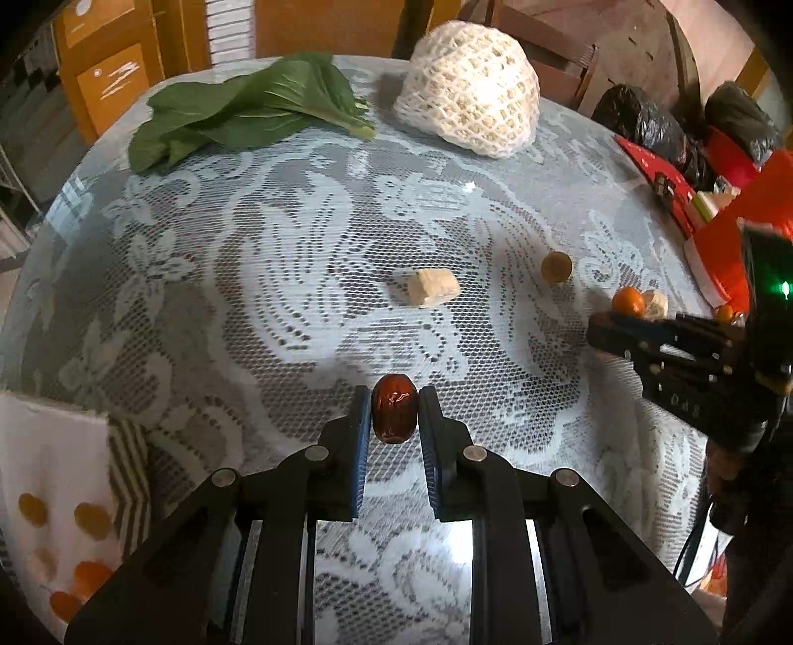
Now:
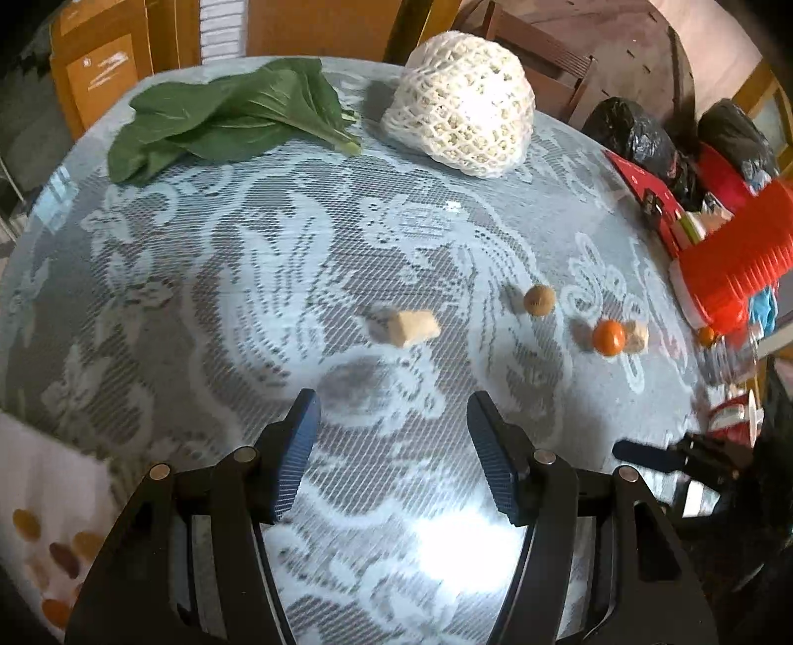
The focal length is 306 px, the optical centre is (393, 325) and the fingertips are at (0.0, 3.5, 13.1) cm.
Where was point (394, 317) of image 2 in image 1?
[414, 277]
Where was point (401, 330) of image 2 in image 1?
[421, 286]
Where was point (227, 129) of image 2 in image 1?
[246, 118]
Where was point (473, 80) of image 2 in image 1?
[477, 64]
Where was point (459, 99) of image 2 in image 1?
[465, 81]
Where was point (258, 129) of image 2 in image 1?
[276, 119]
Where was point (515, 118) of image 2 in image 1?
[521, 98]
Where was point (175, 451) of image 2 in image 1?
[192, 417]
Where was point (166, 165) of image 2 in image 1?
[187, 155]
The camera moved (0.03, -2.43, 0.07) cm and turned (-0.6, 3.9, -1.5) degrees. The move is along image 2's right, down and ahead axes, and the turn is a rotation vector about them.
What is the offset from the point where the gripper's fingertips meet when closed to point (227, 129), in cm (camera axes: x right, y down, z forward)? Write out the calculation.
Match in image 1: (246, 118)
Lens distortion: too large to triangulate
Depth by eye ≈ 19.2 cm
Right of the camera ≈ -14.1 cm
Down from the camera ≈ -16.7 cm
Offset = (right, down, depth) - fingertips = (-14.1, -16.7, 19.2) - (0.0, 3.5, 13.1) = (-14.1, -20.2, 6.1) cm
Would the fingertips close on that exact spot? no
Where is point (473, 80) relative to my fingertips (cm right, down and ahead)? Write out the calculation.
Match in image 1: (477, 64)
Lens distortion: too large to triangulate
Depth by eye ≈ 19.3 cm
Right of the camera ≈ 6.9 cm
Down from the camera ≈ -21.0 cm
Offset = (right, down, depth) - fingertips = (6.9, -21.0, 19.3) - (0.0, 3.5, 13.1) = (6.9, -24.5, 6.2) cm
Would the fingertips close on that exact spot? no
